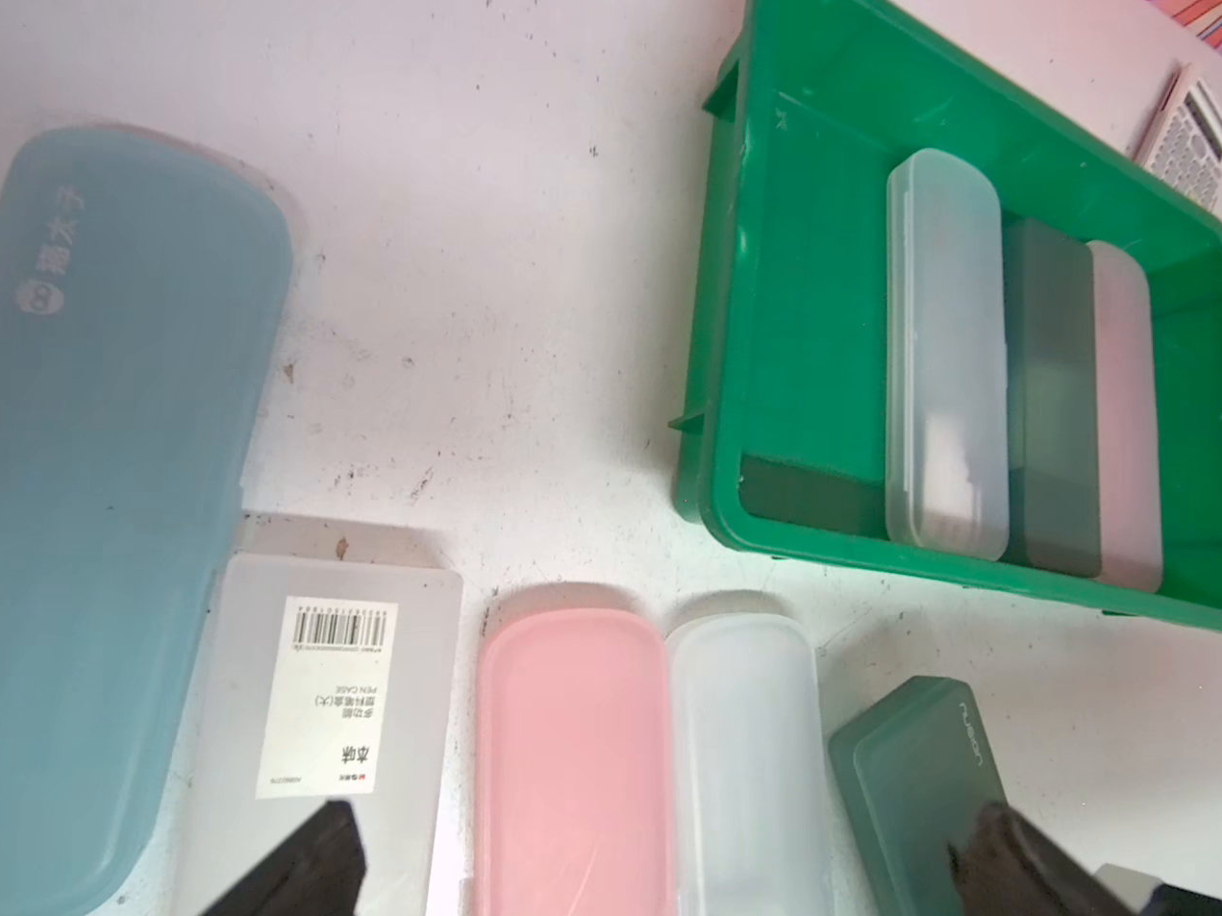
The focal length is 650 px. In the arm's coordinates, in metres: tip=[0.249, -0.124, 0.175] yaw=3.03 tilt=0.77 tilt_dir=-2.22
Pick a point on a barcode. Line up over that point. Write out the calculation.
Barcode: at (342, 628)
Where the gripper would land: (462, 692)
Offset right in the picture ≈ -0.043 m
Offset up in the picture ≈ 0.024 m
Picture right, in the arm's axes = (cos(yaw), sin(yaw)) = (cos(3.03), sin(3.03)) = (-0.994, 0.111)
Picture up, in the arm's axes = (-sin(yaw), cos(yaw)) = (-0.111, -0.994)
Move = offset right × picture right + offset up × picture up = -0.043 × (-0.994, 0.111) + 0.024 × (-0.111, -0.994) = (0.040, -0.029) m
Goal = tip + move = (0.249, -0.124) + (0.040, -0.029) = (0.289, -0.153) m
Length of the move = √(0.040² + (-0.029)²) = 0.049 m
Lined up already (within 0.02 m)? 0.049 ≥ 0.02, so no
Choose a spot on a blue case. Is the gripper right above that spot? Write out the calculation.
Blue case: at (34, 526)
Where the gripper would land: (462, 692)
Offset right in the picture ≈ -0.123 m
Offset up in the picture ≈ 0.053 m
Picture right, in the arm's axes = (cos(yaw), sin(yaw)) = (cos(3.03), sin(3.03)) = (-0.994, 0.111)
Picture up, in the arm's axes = (-sin(yaw), cos(yaw)) = (-0.111, -0.994)
Move = offset right × picture right + offset up × picture up = -0.123 × (-0.994, 0.111) + 0.053 × (-0.111, -0.994) = (0.116, -0.066) m
Goal = tip + move = (0.249, -0.124) + (0.116, -0.066) = (0.365, -0.190) m
Length of the move = √(0.116² + (-0.066)²) = 0.133 m
Lined up (within 0.02 m)? 0.133 ≥ 0.02, so no
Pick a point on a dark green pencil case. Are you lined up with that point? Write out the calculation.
Dark green pencil case: at (910, 805)
Where the gripper would land: (462, 692)
Offset right in the picture ≈ 0.190 m
Offset up in the picture ≈ -0.053 m
Picture right, in the arm's axes = (cos(yaw), sin(yaw)) = (cos(3.03), sin(3.03)) = (-0.994, 0.111)
Picture up, in the arm's axes = (-sin(yaw), cos(yaw)) = (-0.111, -0.994)
Move = offset right × picture right + offset up × picture up = 0.190 × (-0.994, 0.111) + (-0.053) × (-0.111, -0.994) = (-0.183, 0.074) m
Goal = tip + move = (0.249, -0.124) + (-0.183, 0.074) = (0.066, -0.050) m
Length of the move = √((-0.183)² + 0.074²) = 0.197 m
Lined up (within 0.02 m)? 0.197 ≥ 0.02, so no
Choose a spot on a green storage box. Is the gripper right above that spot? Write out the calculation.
Green storage box: at (811, 208)
Where the gripper would land: (462, 692)
Offset right in the picture ≈ 0.166 m
Offset up in the picture ≈ 0.221 m
Picture right, in the arm's axes = (cos(yaw), sin(yaw)) = (cos(3.03), sin(3.03)) = (-0.994, 0.111)
Picture up, in the arm's axes = (-sin(yaw), cos(yaw)) = (-0.111, -0.994)
Move = offset right × picture right + offset up × picture up = 0.166 × (-0.994, 0.111) + 0.221 × (-0.111, -0.994) = (-0.190, -0.201) m
Goal = tip + move = (0.249, -0.124) + (-0.190, -0.201) = (0.059, -0.325) m
Length of the move = √((-0.190)² + (-0.201)²) = 0.277 m
Lined up (within 0.02 m)? 0.277 ≥ 0.02, so no
